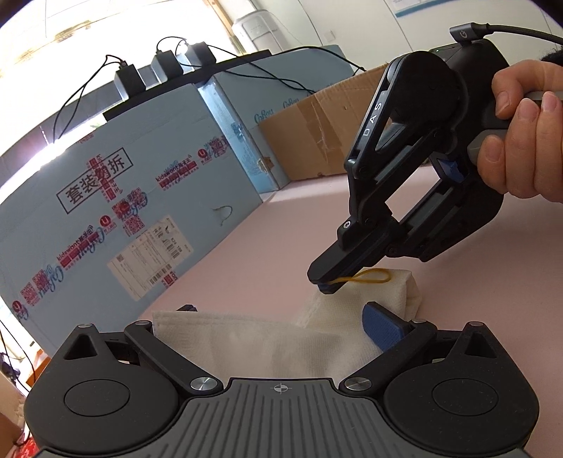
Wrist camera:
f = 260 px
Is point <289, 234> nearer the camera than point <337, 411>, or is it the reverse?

point <337, 411>

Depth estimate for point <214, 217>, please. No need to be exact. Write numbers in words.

forty-four centimetres

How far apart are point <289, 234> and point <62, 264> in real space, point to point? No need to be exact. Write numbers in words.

thirty-three centimetres

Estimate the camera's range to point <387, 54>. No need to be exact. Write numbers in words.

one hundred fifty-two centimetres

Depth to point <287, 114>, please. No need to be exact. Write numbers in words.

forty-one centimetres

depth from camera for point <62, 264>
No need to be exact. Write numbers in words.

twenty-eight centimetres

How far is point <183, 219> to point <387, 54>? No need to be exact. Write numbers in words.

two hundred five centimetres

